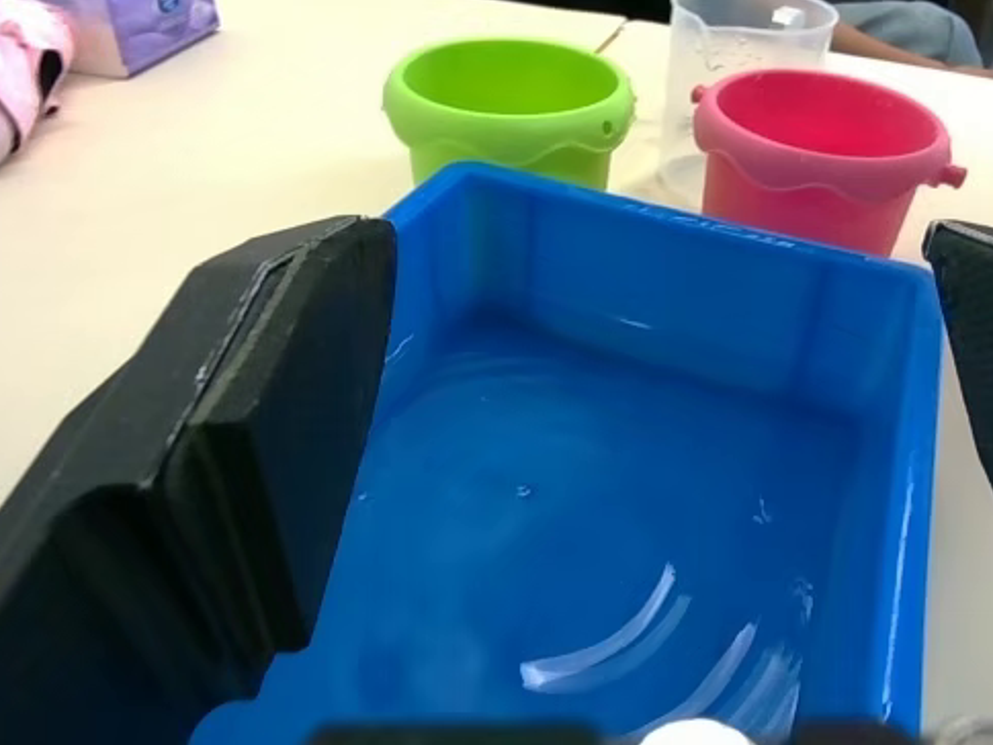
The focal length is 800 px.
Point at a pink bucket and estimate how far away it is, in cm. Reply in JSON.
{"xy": [850, 134], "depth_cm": 40.0}
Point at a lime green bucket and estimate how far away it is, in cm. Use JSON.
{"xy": [535, 123], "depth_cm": 33.8}
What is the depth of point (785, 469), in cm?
28.8
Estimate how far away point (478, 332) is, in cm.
34.0
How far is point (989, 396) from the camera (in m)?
0.084
